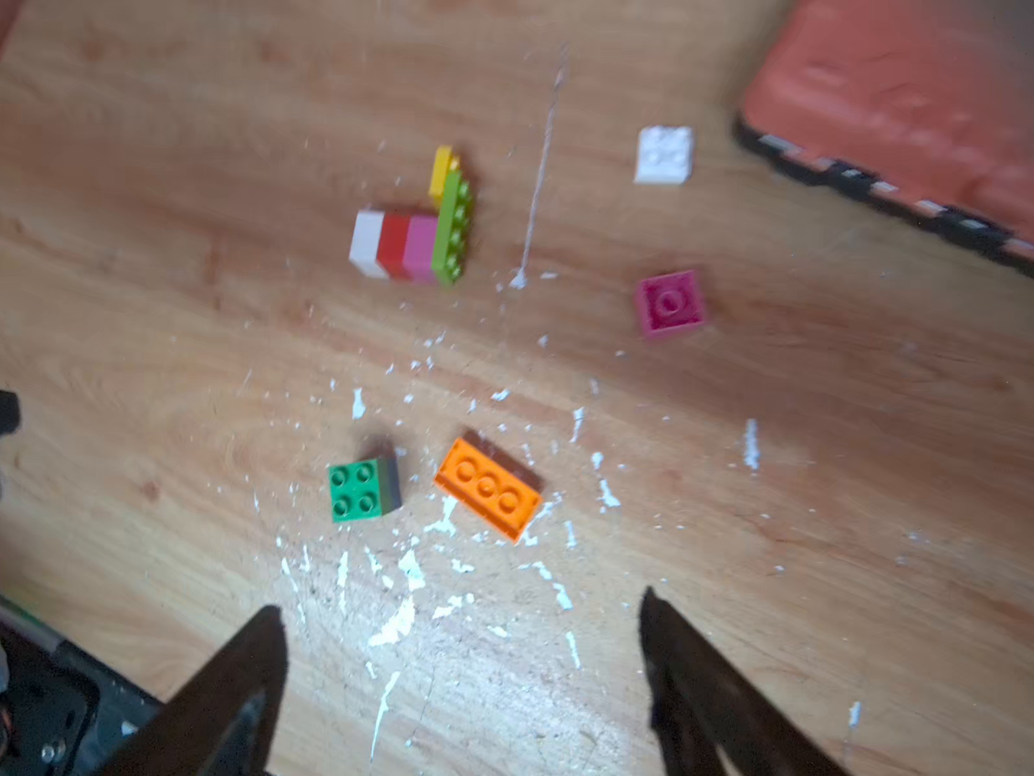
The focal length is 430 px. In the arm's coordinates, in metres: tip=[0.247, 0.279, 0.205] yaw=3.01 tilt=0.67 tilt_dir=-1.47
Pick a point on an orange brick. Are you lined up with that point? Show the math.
Orange brick: at (487, 487)
Where the gripper would land, going straight down: (518, 522)
Gap right in the picture ≈ -0.020 m
Gap up in the picture ≈ 0.020 m
Picture right, in the arm's axes = (cos(yaw), sin(yaw)) = (cos(3.01), sin(3.01)) = (-0.991, 0.131)
Picture up, in the arm's axes = (-sin(yaw), cos(yaw)) = (-0.131, -0.991)
Move = gap right × picture right + gap up × picture up = -0.020 × (-0.991, 0.131) + 0.020 × (-0.131, -0.991) = (0.017, -0.022) m
New position = tip + move = (0.247, 0.279) + (0.017, -0.022) = (0.264, 0.257) m
Distance to move = √(0.017² + (-0.022)²) = 0.028 m
Lined up (within 0.02 m)? 0.028 ≥ 0.02, so no
